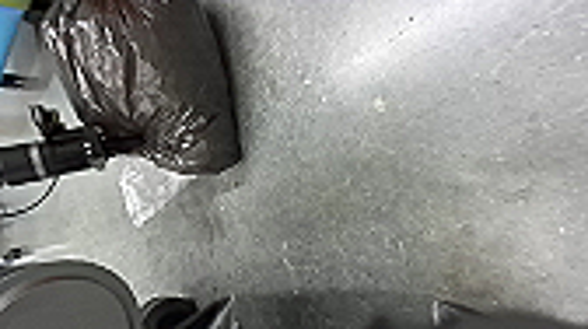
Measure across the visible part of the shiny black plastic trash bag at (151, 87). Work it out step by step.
Real size: about 22.8 cm
Edge pixels: (68, 87), (225, 87)
Size in the image = 225 - 68 = 157 px
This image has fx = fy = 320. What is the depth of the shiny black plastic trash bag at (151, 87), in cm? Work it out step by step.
Depth = focal length * real size / size in the image = 320 * 22.8 / 157 = 46.5 cm
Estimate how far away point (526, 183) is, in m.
0.313
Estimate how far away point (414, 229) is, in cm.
38.4
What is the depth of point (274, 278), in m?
0.533
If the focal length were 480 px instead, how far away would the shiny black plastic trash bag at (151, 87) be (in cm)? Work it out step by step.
Depth = focal length * real size / size in the image = 480 * 22.8 / 157 = 69.7 cm
